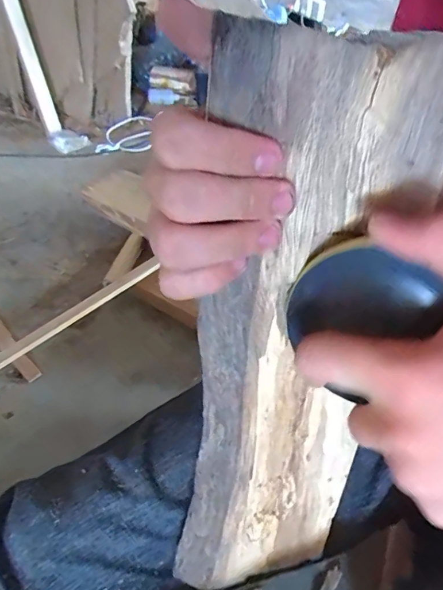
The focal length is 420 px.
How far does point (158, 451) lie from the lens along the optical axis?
12.71 inches

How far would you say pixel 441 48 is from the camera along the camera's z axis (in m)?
0.175

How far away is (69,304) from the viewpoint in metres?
0.734

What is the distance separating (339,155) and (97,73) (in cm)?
103.9

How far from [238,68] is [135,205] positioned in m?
0.604

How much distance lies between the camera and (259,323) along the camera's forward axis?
208 millimetres

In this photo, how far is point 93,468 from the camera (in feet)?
1.102

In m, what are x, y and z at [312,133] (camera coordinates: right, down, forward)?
(0.038, -0.066, 0.176)

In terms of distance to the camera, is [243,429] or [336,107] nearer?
[336,107]

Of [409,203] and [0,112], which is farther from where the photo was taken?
[0,112]

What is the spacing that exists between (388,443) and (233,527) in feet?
0.509

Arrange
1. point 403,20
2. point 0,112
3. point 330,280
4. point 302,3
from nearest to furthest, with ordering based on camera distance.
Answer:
1. point 330,280
2. point 403,20
3. point 0,112
4. point 302,3

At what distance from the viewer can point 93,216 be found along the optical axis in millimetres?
870

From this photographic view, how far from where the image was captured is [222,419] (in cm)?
23.4

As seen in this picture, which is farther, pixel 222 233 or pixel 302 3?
pixel 302 3

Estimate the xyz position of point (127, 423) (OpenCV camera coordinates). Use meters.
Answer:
(-0.131, 0.182, 0.585)

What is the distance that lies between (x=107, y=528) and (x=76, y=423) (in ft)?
0.990

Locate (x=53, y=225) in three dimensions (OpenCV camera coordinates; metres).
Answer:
(-0.340, -0.138, 0.877)

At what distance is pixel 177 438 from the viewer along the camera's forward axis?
0.324 meters

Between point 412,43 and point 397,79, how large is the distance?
13mm

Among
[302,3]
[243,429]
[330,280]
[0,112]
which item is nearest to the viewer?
[330,280]

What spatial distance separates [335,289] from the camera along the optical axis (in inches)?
7.56

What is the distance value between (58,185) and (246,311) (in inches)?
33.96
